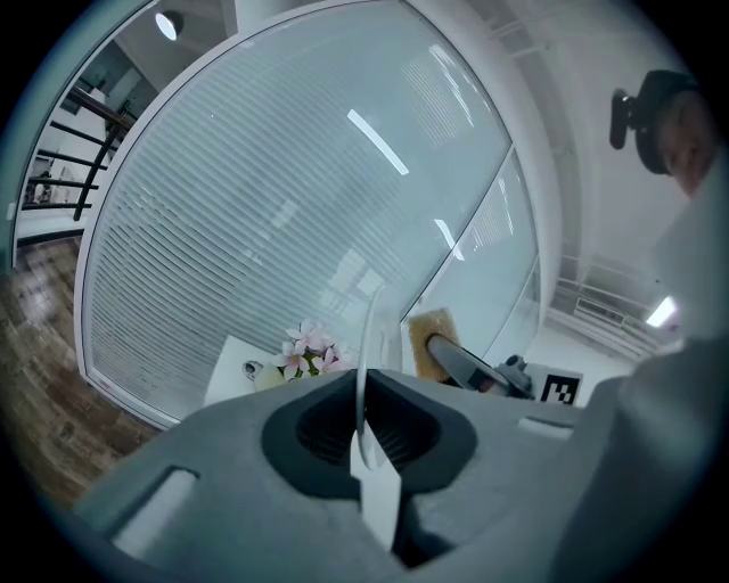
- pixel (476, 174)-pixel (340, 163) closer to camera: pixel (340, 163)
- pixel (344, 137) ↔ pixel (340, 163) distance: 8.4 cm
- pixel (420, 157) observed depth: 50.2 cm
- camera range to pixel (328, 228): 46.9 cm
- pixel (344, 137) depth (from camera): 39.5 cm
